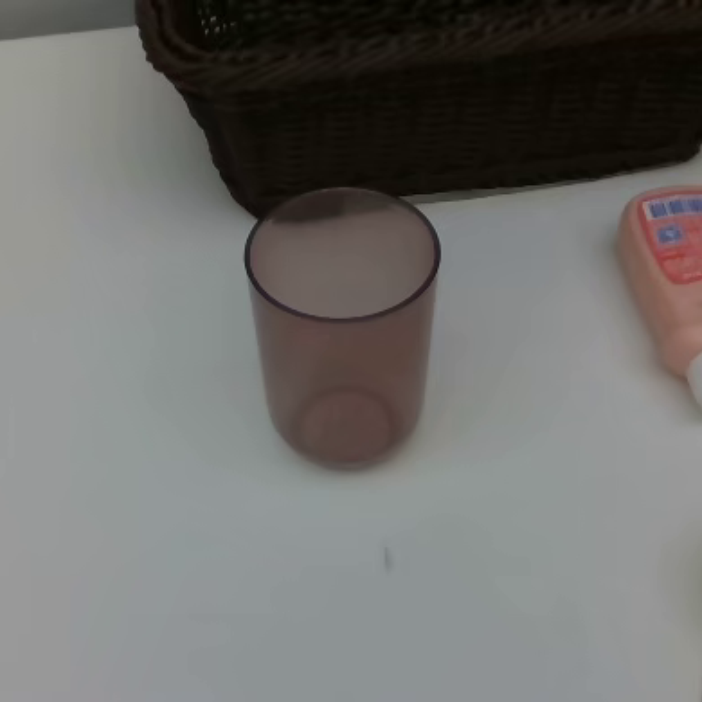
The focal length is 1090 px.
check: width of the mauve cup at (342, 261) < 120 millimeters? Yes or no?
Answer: Yes.
